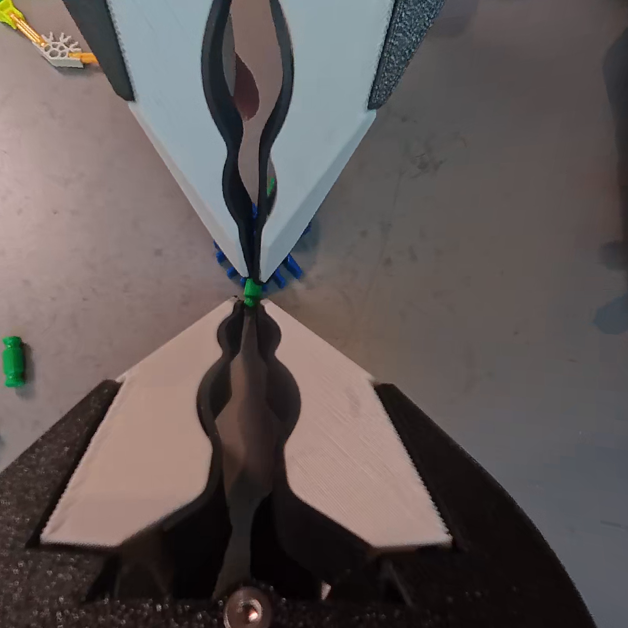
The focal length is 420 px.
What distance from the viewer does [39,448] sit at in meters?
0.070

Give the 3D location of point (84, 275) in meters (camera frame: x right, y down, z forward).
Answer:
(-0.089, -0.014, 0.150)

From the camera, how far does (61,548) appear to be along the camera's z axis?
0.183 ft

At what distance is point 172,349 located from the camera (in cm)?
10.3

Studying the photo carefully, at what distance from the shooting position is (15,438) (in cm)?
12.7

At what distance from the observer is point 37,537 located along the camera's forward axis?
0.056m

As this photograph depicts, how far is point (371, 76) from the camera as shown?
0.335 ft

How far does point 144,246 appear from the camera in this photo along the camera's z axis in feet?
0.518

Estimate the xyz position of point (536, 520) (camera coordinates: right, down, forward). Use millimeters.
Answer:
(72, 70, 147)

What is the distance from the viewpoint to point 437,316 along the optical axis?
0.167m

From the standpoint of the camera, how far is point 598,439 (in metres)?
0.160

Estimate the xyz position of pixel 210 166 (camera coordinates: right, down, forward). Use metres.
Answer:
(-0.030, -0.039, 0.115)
